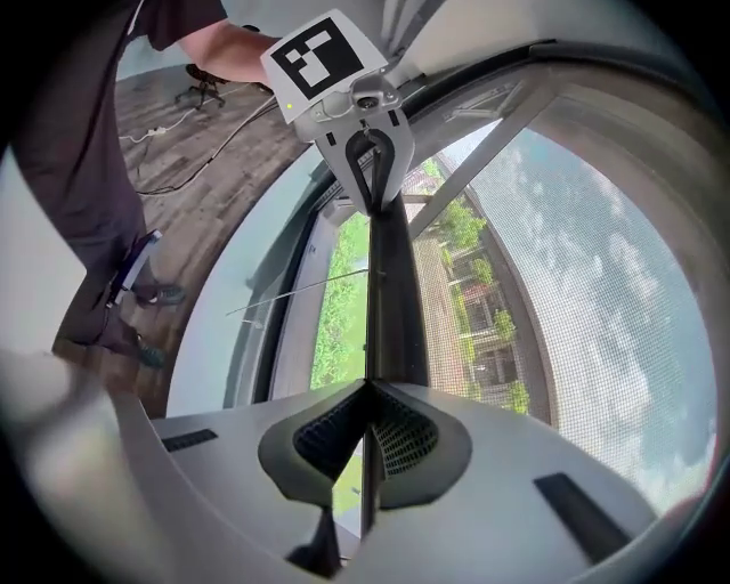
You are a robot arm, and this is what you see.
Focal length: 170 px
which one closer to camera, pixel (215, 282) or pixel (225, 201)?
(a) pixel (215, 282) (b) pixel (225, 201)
a
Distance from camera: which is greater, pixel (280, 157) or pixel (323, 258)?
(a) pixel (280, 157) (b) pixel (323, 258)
a
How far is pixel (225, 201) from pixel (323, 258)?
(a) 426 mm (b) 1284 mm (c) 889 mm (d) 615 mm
b
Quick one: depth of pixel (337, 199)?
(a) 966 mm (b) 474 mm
b
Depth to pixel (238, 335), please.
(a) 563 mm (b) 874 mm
b
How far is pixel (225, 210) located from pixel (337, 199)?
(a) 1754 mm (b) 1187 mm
b
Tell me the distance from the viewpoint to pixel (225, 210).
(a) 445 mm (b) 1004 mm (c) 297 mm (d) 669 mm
b
